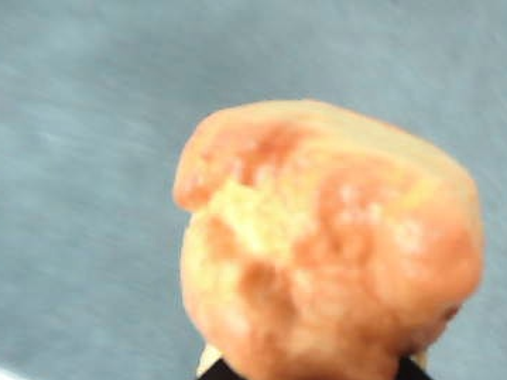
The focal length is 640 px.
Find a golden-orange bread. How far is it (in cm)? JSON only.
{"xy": [333, 245], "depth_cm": 9.0}
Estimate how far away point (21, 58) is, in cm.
42.9
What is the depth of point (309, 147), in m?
0.097
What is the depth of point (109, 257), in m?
0.370
